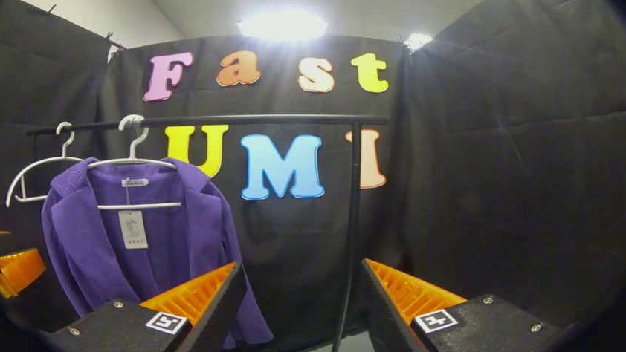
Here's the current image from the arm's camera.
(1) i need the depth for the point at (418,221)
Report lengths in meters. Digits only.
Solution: 0.959
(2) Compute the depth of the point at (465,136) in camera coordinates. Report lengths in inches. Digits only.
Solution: 28.5
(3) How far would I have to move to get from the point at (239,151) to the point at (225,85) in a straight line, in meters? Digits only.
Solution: 0.394
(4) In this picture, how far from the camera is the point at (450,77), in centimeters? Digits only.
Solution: 77.1
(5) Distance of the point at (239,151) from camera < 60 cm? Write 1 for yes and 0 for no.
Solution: 0
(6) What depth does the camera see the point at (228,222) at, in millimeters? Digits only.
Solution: 463
